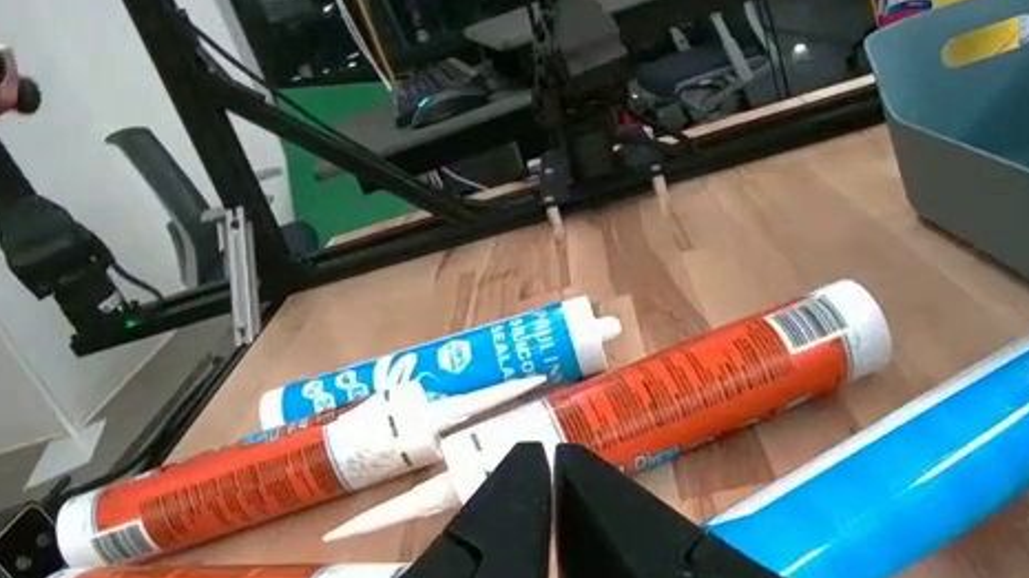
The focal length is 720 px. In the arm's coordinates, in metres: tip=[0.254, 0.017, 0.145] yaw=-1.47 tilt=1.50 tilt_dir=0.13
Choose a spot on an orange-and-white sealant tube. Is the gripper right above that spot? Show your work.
Orange-and-white sealant tube: at (260, 479)
Where the gripper would land: below the image
Gap right in the image ≈ -0.191 m
Gap up in the image ≈ 0.247 m
Image right, in the arm's axes = (cos(yaw), sin(yaw)) = (cos(-1.47), sin(-1.47)) = (0.101, -0.995)
Image up, in the arm's axes = (-sin(yaw), cos(yaw)) = (0.995, 0.101)
Move = gap right · image right + gap up · image up = -0.191 · (0.101, -0.995) + 0.247 · (0.995, 0.101) = (0.226, 0.215) m
New position = tip + move = (0.254, 0.017) + (0.226, 0.215) = (0.480, 0.232) m
Distance to move = √(0.226² + 0.215²) = 0.312 m
Lined up (within 0.02 m)? 0.312 ≥ 0.02, so no
